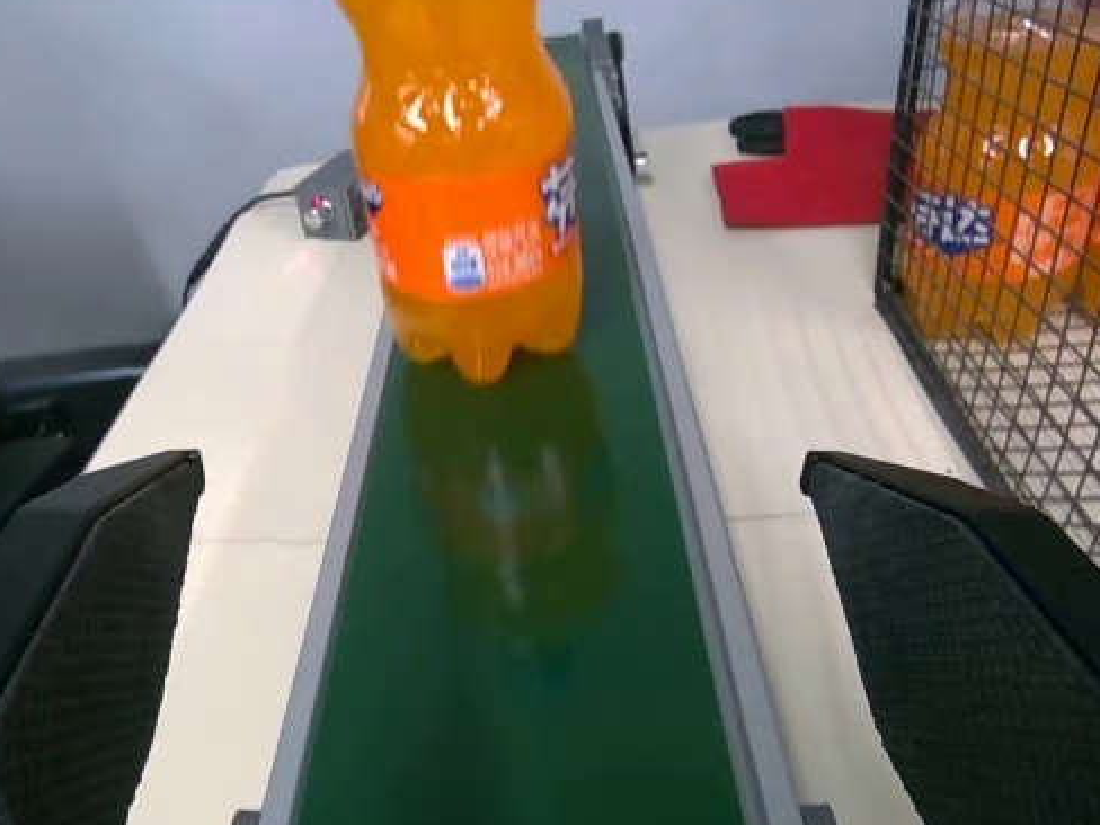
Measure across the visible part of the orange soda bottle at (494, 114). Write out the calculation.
Actual size ≈ 6.4 cm
Endpoints: (353, 133), (572, 104)
Apparent size = √((572 − 353)² + (133 − 104)²) = 221 px
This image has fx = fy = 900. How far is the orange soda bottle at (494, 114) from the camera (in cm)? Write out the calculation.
Distance = focal length × actual size ÷ apparent size = 900 × 6.4 ÷ 221 = 26.1 cm
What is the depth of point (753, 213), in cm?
46.9
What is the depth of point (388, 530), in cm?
22.6
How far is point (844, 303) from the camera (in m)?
0.398
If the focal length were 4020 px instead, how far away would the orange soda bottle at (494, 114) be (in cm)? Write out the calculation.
Distance = focal length × actual size ÷ apparent size = 4020 × 6.4 ÷ 221 = 116.4 cm
